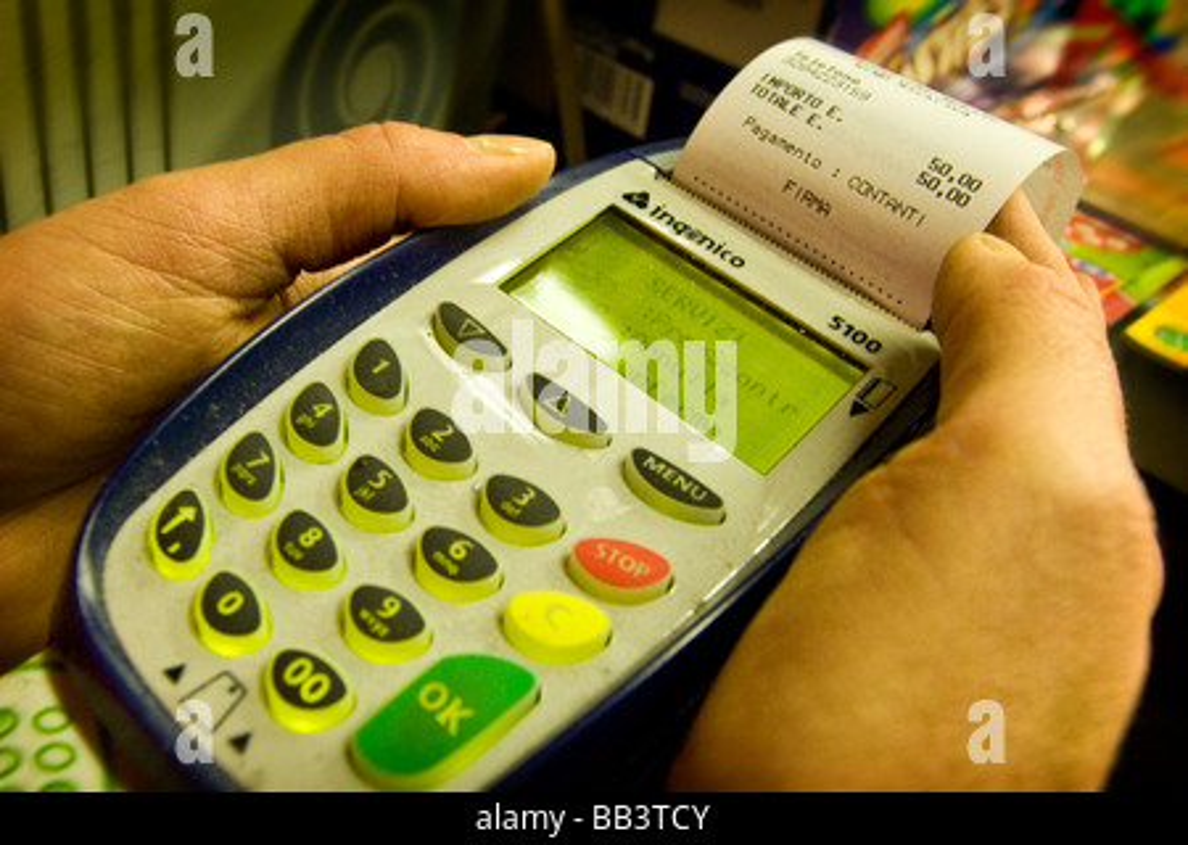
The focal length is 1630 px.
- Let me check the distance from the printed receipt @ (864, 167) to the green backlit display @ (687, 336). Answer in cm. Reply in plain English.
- The vector from the printed receipt @ (864, 167) to the green backlit display @ (687, 336) has a length of 3.9 cm.
